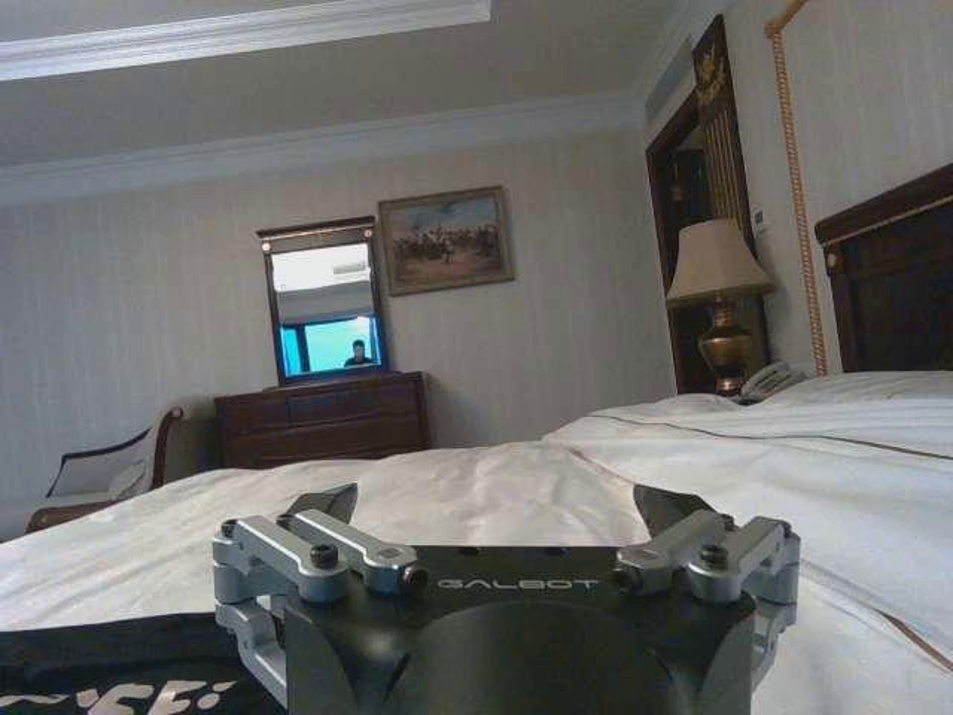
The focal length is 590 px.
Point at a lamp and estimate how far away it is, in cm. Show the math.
Location: (716, 271)
Endpoints: (684, 228), (751, 349)
Span in pixels = sqrt((751 - 684)**2 + (349 - 228)**2) = 138 px
Physical span ~ 56.9 cm
Distance = focal length * physical span / span in pixels = 590 * 56.9 / 138 = 243.3 cm
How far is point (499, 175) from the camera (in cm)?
370.7
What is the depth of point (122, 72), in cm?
279.9
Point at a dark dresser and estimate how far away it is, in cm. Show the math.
Location: (368, 417)
Endpoints: (222, 437), (425, 410)
Span in pixels = sqrt((425 - 222)**2 + (437 - 410)**2) = 205 px
Physical span ~ 111.8 cm
Distance = focal length * physical span / span in pixels = 590 * 111.8 / 205 = 321.8 cm
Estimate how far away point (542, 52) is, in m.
3.13
